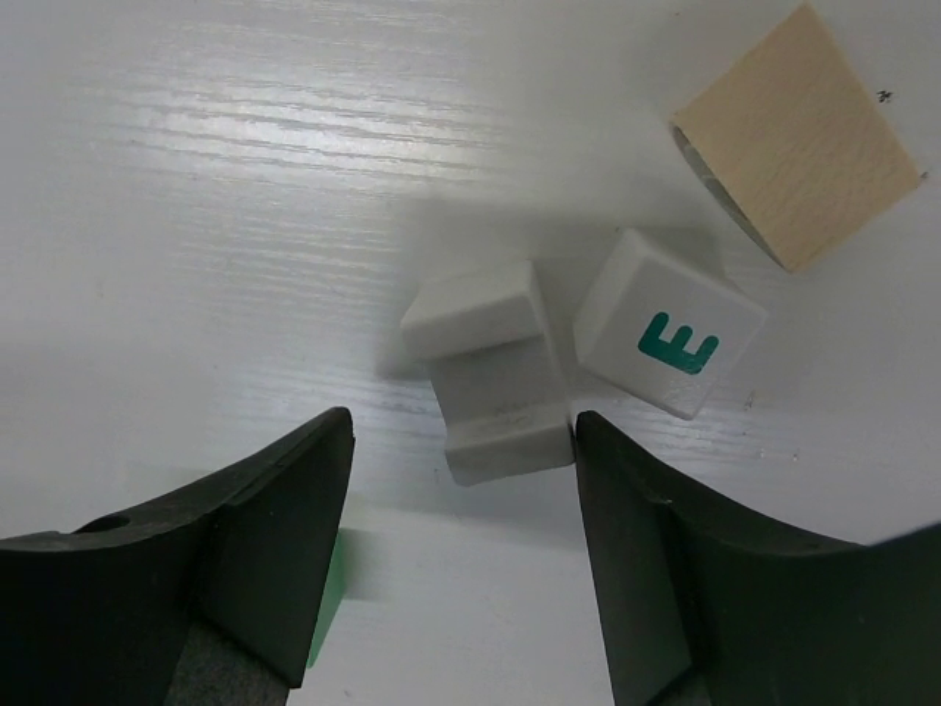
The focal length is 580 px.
Prompt: In a horizontally mirrored copy of this shot, the white block near (475, 327) sits on which side of the tan block near (788, 131), right or left?
Response: Right

Prompt: Splitting the picture with one vertical line so the tan block near (788, 131) and the white block near (475, 327) land on different sides, which side gets the white block near (475, 327): right or left?
Response: Left

Prompt: If the photo is rotated 90 degrees clockwise, which ends up farther left: the white block near (475, 327) or the tan block near (788, 131)?
Response: The white block

